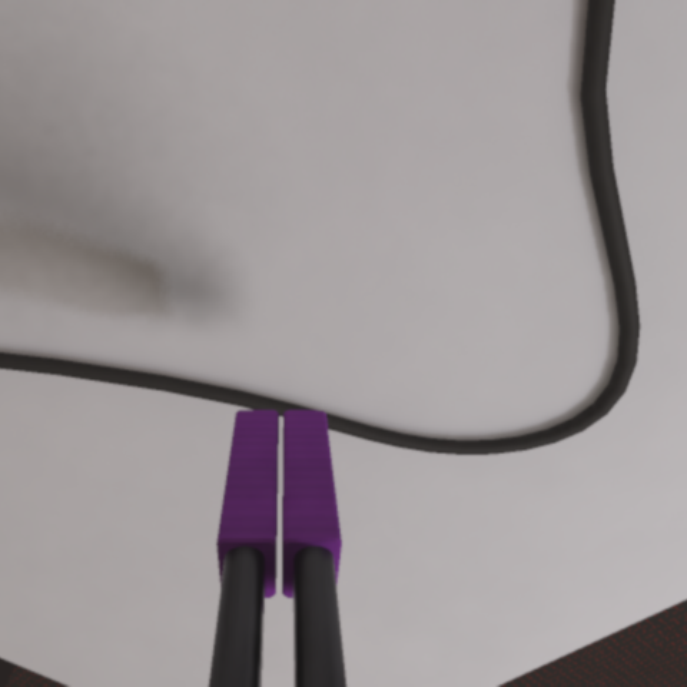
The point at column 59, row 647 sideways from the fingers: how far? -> Left: 128 mm.
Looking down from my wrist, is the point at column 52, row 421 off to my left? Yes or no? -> Yes.
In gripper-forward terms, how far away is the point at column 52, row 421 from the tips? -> 55 mm.
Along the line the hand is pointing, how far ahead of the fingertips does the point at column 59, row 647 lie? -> 50 mm.
